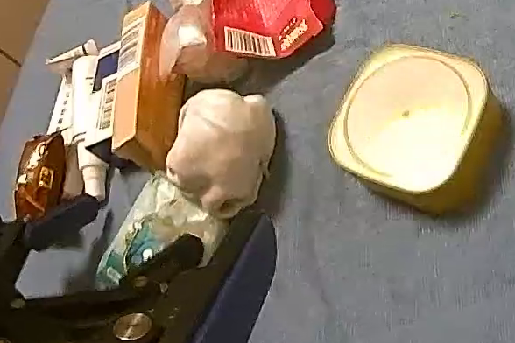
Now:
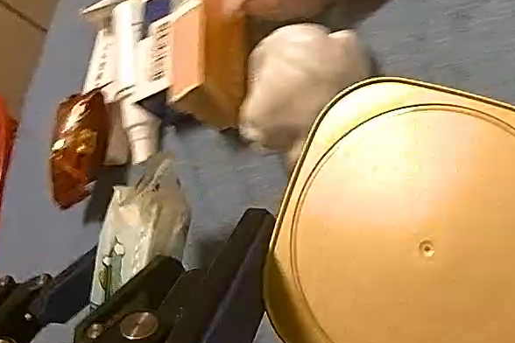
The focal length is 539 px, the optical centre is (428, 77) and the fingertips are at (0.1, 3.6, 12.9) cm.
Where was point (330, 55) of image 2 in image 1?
[240, 116]
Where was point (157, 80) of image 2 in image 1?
[104, 128]
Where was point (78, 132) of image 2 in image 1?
[39, 169]
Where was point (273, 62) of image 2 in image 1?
[192, 120]
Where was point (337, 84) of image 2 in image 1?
[244, 139]
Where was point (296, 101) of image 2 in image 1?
[208, 153]
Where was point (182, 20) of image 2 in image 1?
[125, 79]
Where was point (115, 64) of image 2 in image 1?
[72, 111]
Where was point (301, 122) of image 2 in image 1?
[213, 171]
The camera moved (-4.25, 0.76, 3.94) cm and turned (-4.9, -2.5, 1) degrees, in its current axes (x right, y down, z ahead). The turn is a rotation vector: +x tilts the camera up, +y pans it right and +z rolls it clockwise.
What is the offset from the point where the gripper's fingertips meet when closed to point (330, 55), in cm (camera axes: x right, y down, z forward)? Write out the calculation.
In image 1: (240, 116)
Lens distortion: too large to triangulate
Depth ≈ 21.7 cm
Right of the camera = (x − centre x) × depth / focal length = (330 − 428) × 21.7 / 539 = -3.9 cm
Down from the camera = (y − centre y) × depth / focal length = (55 − 77) × 21.7 / 539 = -0.9 cm
From the fingertips = (right, down, depth) − fingertips = (-3.9, -0.9, 21.7) − (0.1, 3.6, 12.9) = (-4.0, -4.5, 8.8) cm
If I closed now, would that point be between the fingertips? no
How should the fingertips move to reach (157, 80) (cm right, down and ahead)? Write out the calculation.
In image 1: (104, 128)
Lens distortion: too large to triangulate
Depth ≈ 26.0 cm
Right of the camera ≈ -14.4 cm
Down from the camera ≈ 0.2 cm
From the fingertips = (right, down, depth) − fingertips = (-14.4, 0.2, 26.0) − (0.1, 3.6, 12.9) = (-14.5, -3.4, 13.1) cm
If I closed now, would that point be between the fingertips? no
